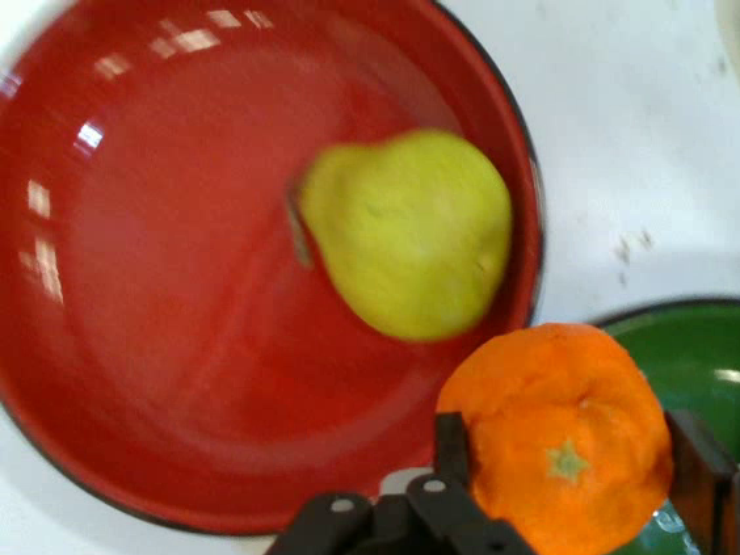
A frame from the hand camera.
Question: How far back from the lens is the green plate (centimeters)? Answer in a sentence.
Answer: From where the picture was taken, the green plate is about 33 cm away.

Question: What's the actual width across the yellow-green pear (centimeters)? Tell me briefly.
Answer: The width of the yellow-green pear is 8 cm.

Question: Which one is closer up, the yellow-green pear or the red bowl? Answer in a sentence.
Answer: When the yellow-green pear and the red bowl are compared by distance to the camera, the closer is the yellow-green pear.

